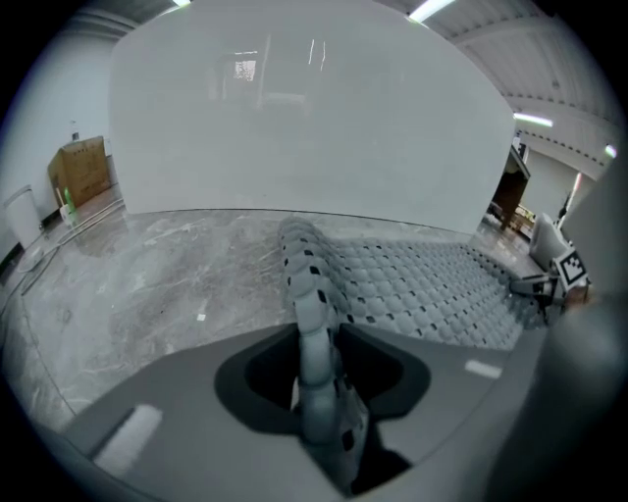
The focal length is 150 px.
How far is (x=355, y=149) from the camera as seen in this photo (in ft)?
0.973

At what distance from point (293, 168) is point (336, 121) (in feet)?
0.466

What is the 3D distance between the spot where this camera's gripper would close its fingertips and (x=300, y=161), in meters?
0.319

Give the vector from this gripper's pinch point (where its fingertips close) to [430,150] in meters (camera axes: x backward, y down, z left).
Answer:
(-0.192, -0.326, -0.296)

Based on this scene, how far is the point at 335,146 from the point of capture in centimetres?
28.9

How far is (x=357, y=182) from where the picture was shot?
0.342 meters

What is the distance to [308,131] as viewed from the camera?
0.880ft

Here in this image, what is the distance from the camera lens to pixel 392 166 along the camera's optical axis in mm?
324

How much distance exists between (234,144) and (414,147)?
43.8 centimetres

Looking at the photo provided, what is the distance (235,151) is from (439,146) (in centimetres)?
53.1

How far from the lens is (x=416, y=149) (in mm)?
301

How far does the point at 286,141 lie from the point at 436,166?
0.412 meters

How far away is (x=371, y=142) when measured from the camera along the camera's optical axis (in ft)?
0.952

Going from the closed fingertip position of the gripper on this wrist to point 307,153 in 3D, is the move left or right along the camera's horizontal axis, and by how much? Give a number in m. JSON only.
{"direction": "left", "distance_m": 0.033}

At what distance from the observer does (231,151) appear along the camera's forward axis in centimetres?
26.6

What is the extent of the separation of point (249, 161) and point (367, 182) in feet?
0.936

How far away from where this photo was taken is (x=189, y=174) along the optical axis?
0.898 feet

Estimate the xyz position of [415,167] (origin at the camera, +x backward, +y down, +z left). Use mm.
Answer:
(-330, -225, -262)

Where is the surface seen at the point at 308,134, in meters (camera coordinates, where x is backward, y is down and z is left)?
(-0.271, -0.248, 0.023)

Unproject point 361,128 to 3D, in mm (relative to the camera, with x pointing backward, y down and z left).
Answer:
(-273, -274, -96)

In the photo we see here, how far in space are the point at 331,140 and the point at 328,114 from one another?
6.1cm
